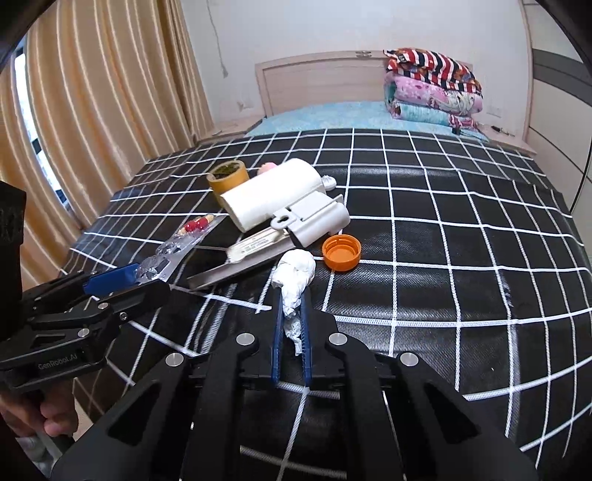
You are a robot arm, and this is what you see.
Q1. Find the yellow tape roll. Give the pixel, then the depth in cm.
A1. <228, 176>, 24.9 centimeters

Q2. Point to a white paper roll, then give the depth in cm.
A2. <274, 194>, 21.7 centimeters

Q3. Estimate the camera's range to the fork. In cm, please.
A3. This image doesn't seem to have a fork in it.

Q4. Where in the image can you see an orange bottle cap?
A4. <341, 253>

Q5. Tell me which of the spot at <278, 132> and the crumpled white tissue sits nearer to the lens.
A5. It looks like the crumpled white tissue is nearer.

